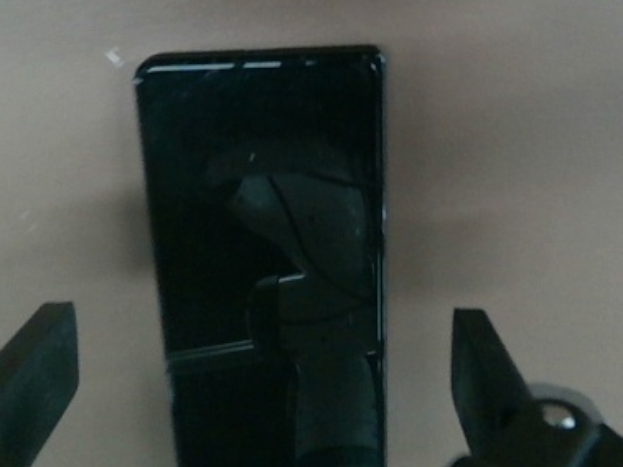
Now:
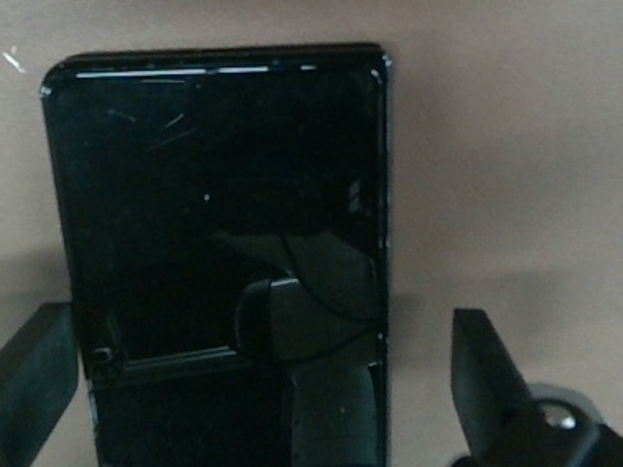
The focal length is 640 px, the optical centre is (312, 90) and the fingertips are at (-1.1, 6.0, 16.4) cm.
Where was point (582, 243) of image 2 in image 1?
[527, 193]
